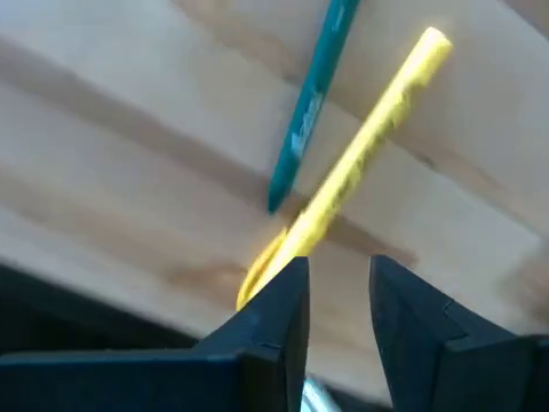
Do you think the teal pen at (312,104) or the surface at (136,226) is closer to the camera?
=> teal pen at (312,104)
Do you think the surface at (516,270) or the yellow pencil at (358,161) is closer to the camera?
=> yellow pencil at (358,161)
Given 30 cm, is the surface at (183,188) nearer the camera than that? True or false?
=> true
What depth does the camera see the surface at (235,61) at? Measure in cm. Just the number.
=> 12
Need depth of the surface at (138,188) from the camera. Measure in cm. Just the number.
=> 15
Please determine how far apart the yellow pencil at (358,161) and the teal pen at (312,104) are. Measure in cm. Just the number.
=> 3
